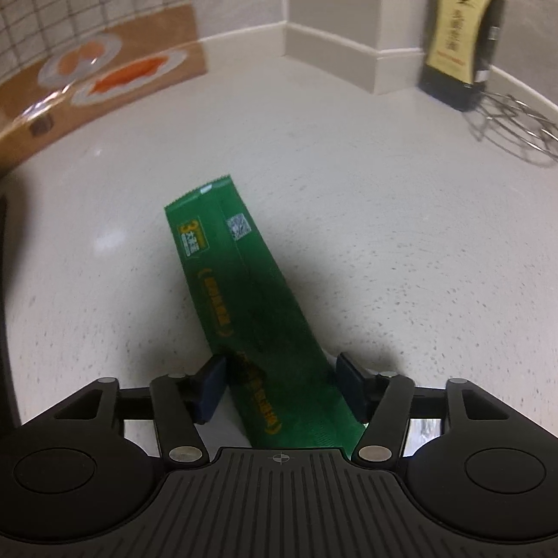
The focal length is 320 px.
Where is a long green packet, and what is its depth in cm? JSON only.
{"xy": [286, 401], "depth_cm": 13.2}
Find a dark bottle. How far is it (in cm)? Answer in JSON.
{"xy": [461, 41], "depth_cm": 24.7}
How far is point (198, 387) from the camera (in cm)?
10.5
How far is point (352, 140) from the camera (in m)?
0.273
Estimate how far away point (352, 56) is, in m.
0.320
